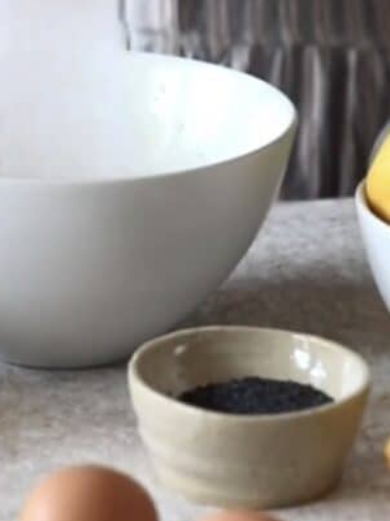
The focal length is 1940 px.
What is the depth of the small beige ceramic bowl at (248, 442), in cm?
81.2
